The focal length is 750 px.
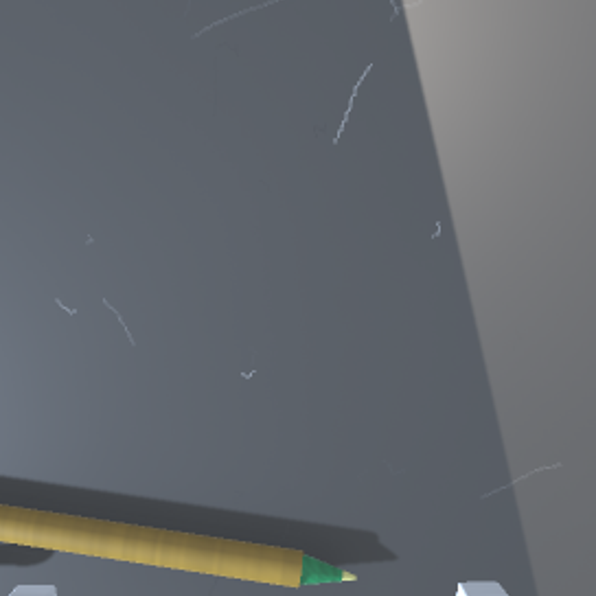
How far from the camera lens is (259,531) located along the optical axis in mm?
173

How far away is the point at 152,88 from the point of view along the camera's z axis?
0.160m

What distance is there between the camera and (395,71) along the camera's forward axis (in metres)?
0.159

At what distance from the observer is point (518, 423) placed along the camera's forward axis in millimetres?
169

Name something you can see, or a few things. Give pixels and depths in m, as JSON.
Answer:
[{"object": "pen", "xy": [99, 537], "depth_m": 0.165}]

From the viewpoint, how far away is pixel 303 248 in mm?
164

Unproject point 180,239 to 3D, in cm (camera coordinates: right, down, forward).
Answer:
(-2.6, -1.3, 16.4)

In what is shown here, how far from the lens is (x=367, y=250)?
0.164 metres

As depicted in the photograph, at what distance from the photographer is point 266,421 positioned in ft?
0.555

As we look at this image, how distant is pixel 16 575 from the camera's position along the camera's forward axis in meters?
0.175
